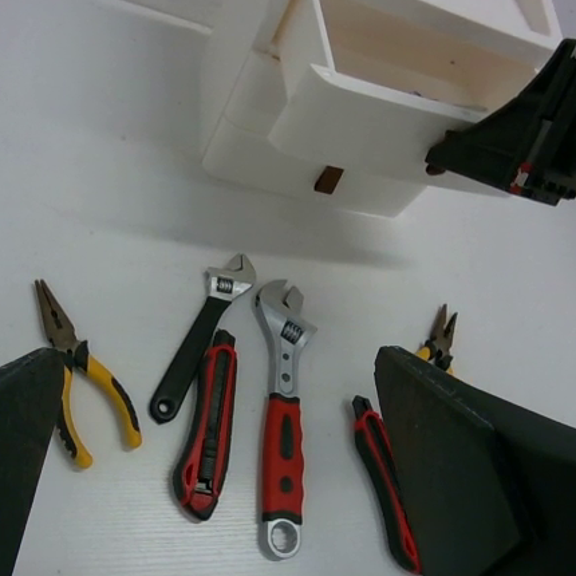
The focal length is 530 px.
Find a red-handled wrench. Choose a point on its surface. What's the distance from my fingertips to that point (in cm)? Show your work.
Where the fingertips would meet: at (217, 358), depth ≈ 14.9 cm
Red-handled wrench: at (290, 332), depth ≈ 50.0 cm
Forward = object depth − fingertip depth = 50.0 − 14.9 = 35.1 cm
Right of the fingertips ≈ 5.5 cm
Down from the fingertips ≈ 1.4 cm
Distance = √(forward² + right² + down²) = √(35.1² + 5.5² + 1.4²) = 35.6 cm
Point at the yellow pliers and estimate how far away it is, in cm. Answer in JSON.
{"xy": [56, 326], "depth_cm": 42.4}
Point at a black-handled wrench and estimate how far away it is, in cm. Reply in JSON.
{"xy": [229, 280], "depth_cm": 50.5}
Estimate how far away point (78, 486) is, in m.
0.38
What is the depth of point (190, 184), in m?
0.56
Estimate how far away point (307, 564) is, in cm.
41.3
